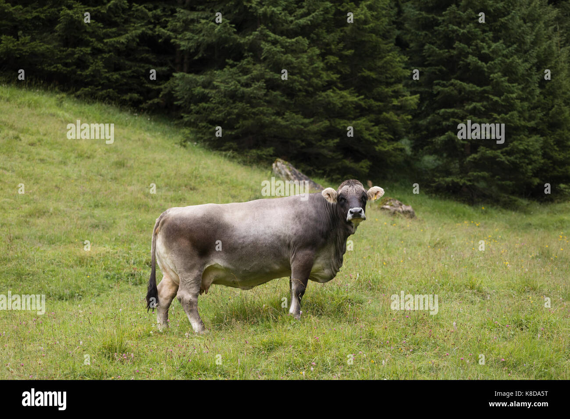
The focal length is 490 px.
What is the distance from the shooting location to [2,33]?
81.3 ft

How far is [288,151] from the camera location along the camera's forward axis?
81.4 ft

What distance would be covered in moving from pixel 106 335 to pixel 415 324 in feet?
13.9

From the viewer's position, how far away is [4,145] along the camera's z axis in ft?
54.2

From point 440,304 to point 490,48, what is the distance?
72.0ft

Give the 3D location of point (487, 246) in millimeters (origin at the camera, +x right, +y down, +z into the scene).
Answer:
(5301, 980, 12742)

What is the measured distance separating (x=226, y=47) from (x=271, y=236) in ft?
68.8

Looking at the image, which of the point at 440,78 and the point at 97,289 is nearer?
the point at 97,289

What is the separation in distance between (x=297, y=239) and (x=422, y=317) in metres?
2.17

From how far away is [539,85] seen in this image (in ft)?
106

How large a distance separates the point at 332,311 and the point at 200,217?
252 centimetres

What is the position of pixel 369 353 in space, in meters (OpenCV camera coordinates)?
(1.06, 1.80, 6.06)

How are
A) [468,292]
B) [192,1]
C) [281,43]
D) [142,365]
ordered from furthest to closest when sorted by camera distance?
1. [192,1]
2. [281,43]
3. [468,292]
4. [142,365]

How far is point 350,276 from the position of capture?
930 cm

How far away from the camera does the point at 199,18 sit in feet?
83.1

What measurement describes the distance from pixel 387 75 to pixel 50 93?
680 inches

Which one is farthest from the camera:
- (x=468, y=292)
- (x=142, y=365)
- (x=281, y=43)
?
(x=281, y=43)

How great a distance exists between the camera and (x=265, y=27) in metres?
23.0

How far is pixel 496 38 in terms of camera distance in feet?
94.3

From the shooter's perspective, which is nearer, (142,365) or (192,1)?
(142,365)

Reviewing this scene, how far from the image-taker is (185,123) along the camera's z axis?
1009 inches

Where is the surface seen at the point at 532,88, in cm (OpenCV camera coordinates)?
(1447, -708, 2845)

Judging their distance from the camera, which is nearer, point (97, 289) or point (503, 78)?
point (97, 289)
